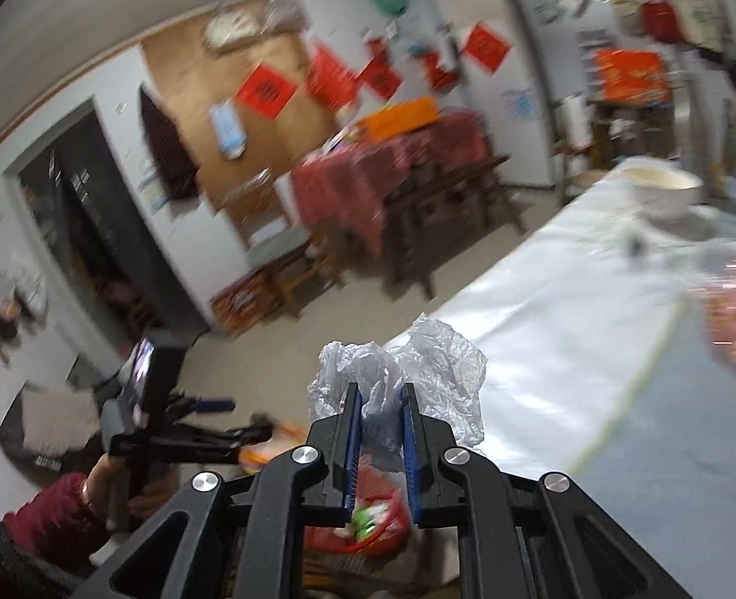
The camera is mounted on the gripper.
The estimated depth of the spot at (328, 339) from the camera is 1.7 m.
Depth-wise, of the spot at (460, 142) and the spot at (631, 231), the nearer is the spot at (631, 231).
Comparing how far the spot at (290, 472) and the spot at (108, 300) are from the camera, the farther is the spot at (108, 300).
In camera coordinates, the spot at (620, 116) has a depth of 1.3 m.
